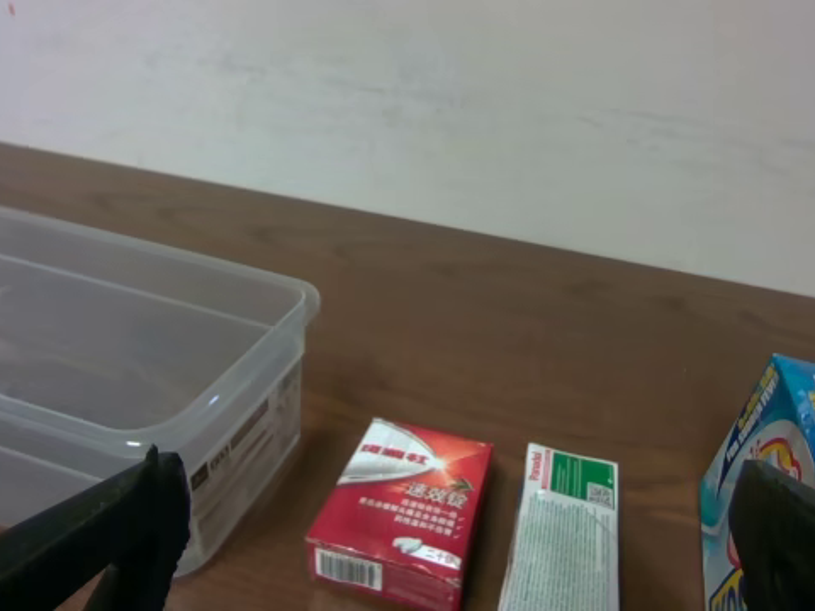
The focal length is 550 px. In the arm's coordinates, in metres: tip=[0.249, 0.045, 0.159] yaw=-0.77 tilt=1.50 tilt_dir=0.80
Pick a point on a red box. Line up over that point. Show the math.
Red box: pixel (393, 526)
Spot straight below the gripper: below the picture
Gap right in the picture ≈ -0.022 m
Gap up in the picture ≈ 0.102 m
Picture right, in the arm's axes = (cos(yaw), sin(yaw)) = (cos(-0.77), sin(-0.77)) = (0.718, -0.696)
Picture up, in the arm's axes = (-sin(yaw), cos(yaw)) = (0.696, 0.718)
Move = gap right × picture right + gap up × picture up = -0.022 × (0.718, -0.696) + 0.102 × (0.696, 0.718) = (0.055, 0.089) m
Goal = tip + move = (0.249, 0.045) + (0.055, 0.089) = (0.304, 0.134) m
Distance to move = √(0.055² + 0.089²) = 0.105 m
Lined up before the move (within 0.02 m)? 0.105 ≥ 0.02, so no
